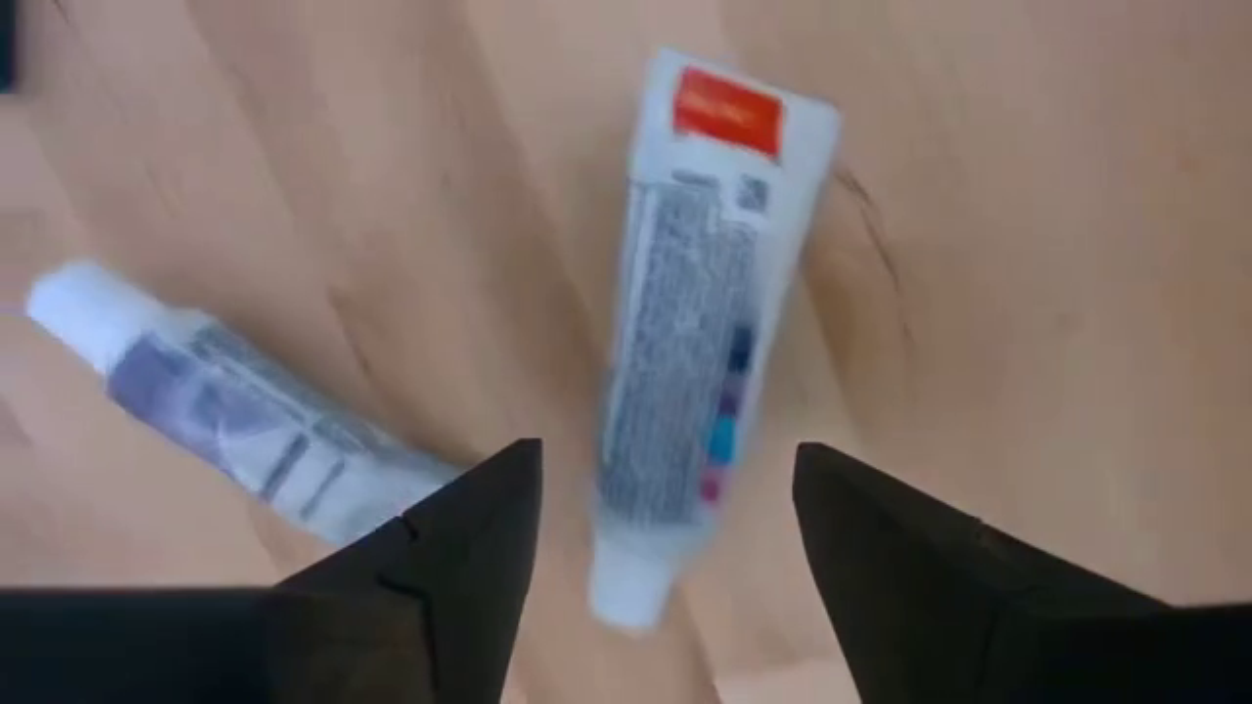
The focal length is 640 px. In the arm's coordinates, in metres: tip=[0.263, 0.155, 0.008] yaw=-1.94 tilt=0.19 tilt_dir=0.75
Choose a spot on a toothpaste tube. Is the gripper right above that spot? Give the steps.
Toothpaste tube: at (685, 323)
Going straight down, the gripper lands at: (683, 463)
Error right in the picture ≈ 0.000 m
Error up in the picture ≈ 0.023 m
Picture right, in the arm's axes = (cos(yaw), sin(yaw)) = (cos(-1.94), sin(-1.94)) = (-0.361, -0.933)
Picture up, in the arm's axes = (-sin(yaw), cos(yaw)) = (0.933, -0.361)
Move = error right × picture right + error up × picture up = 0.000 × (-0.361, -0.933) + 0.023 × (0.933, -0.361) = (0.021, -0.008) m
Target = tip + move = (0.263, 0.155) + (0.021, -0.008) = (0.284, 0.147) m
Distance to move = √(0.021² + (-0.008)²) = 0.022 m
Lined up (within 0.02 m)? 0.022 ≥ 0.02, so no
